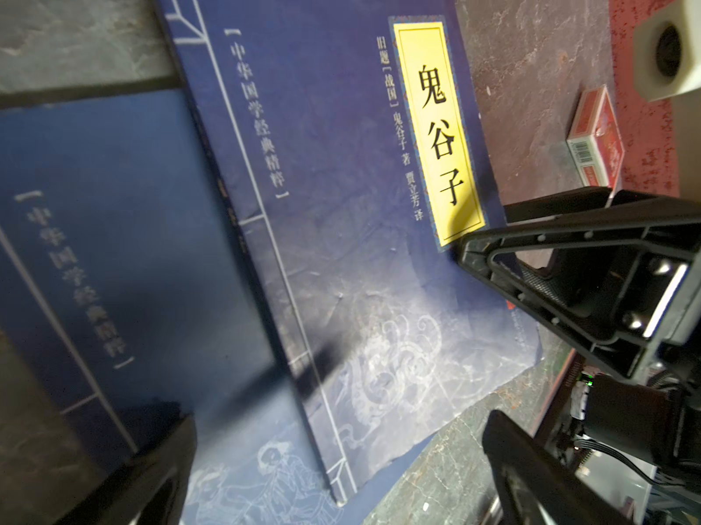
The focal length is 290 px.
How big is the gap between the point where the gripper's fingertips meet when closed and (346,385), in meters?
0.03

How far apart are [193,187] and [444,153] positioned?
11.1 centimetres

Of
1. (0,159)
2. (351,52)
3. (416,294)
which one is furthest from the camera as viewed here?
(416,294)

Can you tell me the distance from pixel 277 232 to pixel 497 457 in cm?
9.5

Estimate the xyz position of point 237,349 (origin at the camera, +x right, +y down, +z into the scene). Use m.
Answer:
(-0.040, 0.028, 0.102)

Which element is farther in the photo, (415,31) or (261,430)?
(415,31)

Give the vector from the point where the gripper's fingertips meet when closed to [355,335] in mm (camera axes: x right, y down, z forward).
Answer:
(6, -22, 30)

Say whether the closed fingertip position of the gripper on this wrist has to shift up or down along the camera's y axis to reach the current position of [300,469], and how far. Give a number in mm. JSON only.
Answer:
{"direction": "down", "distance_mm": 29}

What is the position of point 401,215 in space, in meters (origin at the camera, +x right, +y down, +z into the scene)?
(0.022, -0.019, 0.132)

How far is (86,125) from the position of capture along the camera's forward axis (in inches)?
2.95

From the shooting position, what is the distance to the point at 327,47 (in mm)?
107

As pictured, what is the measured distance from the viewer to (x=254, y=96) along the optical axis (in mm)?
95

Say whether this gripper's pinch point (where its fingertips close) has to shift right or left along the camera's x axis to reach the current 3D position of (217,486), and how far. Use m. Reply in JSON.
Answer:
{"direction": "left", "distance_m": 0.042}

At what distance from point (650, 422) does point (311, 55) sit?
0.37m

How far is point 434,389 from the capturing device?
152mm

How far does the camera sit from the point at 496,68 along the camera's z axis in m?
0.21

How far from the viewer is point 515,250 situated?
0.13m

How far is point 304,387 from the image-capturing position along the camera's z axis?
0.374 feet

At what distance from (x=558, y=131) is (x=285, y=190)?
289mm

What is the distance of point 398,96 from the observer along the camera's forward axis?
12.7 cm

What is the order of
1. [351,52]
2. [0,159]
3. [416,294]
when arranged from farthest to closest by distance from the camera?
[416,294]
[351,52]
[0,159]

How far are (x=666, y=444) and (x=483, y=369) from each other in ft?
0.70

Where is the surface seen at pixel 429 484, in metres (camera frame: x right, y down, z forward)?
(0.050, 0.134, 0.193)

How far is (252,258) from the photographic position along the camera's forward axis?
0.10 meters

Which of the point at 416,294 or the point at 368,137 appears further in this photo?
the point at 416,294

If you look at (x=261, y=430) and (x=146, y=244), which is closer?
(x=146, y=244)

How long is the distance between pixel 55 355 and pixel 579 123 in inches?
15.32
